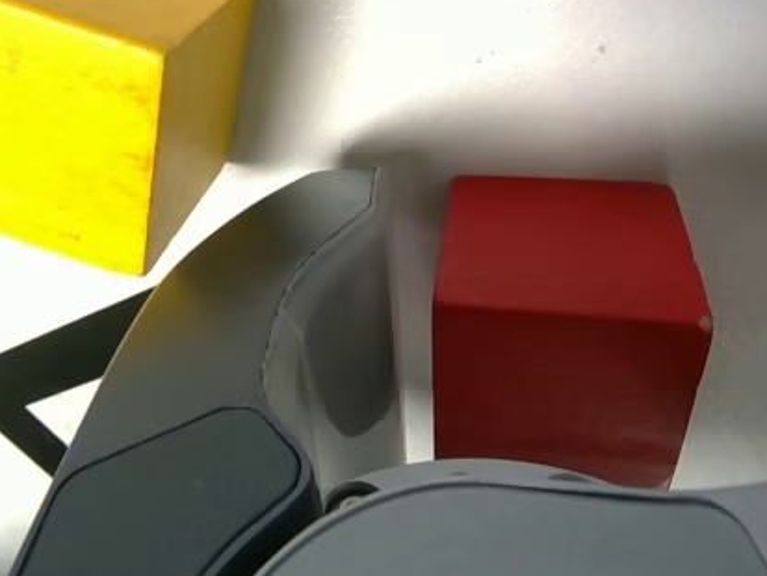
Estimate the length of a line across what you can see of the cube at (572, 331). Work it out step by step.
True size ≈ 4.0 cm
Endpoints: (434, 325), (710, 337)
Size in the image = √((710 − 434)² + (337 − 325)²) = 276 px
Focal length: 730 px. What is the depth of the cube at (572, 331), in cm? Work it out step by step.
Depth = focal length × true size ÷ size in the image = 730 × 4.0 ÷ 276 = 10.6 cm
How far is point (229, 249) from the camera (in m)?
0.101
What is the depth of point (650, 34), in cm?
11.8
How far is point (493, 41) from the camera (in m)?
0.124
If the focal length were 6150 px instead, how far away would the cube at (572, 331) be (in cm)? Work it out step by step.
Depth = focal length × true size ÷ size in the image = 6150 × 4.0 ÷ 276 = 89.1 cm
